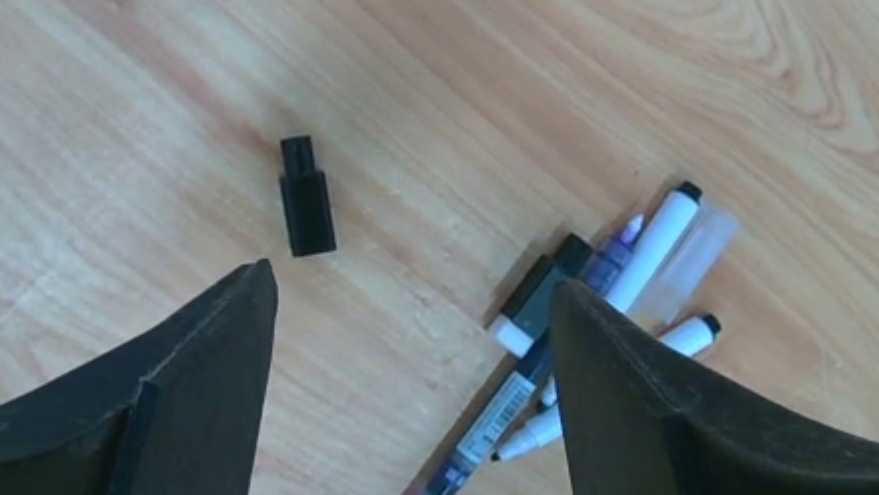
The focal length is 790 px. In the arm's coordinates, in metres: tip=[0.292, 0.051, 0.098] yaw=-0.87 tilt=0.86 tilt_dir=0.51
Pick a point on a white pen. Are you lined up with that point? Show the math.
White pen: pixel (691, 335)
Spot straight below the gripper: (351, 244)
Gap right in the picture ~ 0.109 m
Gap up in the picture ~ -0.029 m
Picture right, in the arm's axes = (cos(yaw), sin(yaw)) = (cos(-0.87), sin(-0.87)) = (0.645, -0.764)
Picture up, in the arm's axes = (-sin(yaw), cos(yaw)) = (0.764, 0.645)
Move = gap right * picture right + gap up * picture up = 0.109 * (0.645, -0.764) + (-0.029) * (0.764, 0.645) = (0.048, -0.102) m
Goal = tip + move = (0.292, 0.051) + (0.048, -0.102) = (0.340, -0.051) m
Length of the move = sqrt(0.048**2 + (-0.102)**2) = 0.113 m
Lined up (within 0.02 m)? 0.113 >= 0.02, so no
